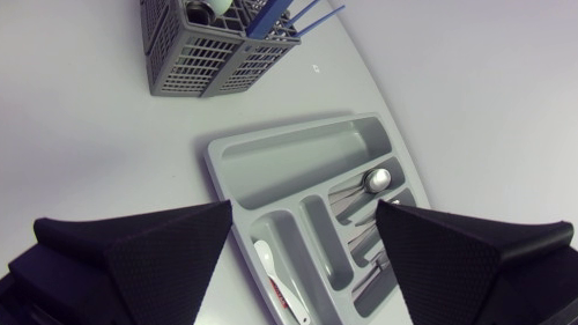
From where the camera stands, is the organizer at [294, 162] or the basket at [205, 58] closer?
basket
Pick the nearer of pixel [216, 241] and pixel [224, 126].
pixel [216, 241]
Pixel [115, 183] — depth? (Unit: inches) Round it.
8
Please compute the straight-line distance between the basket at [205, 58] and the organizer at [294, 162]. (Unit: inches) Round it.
8
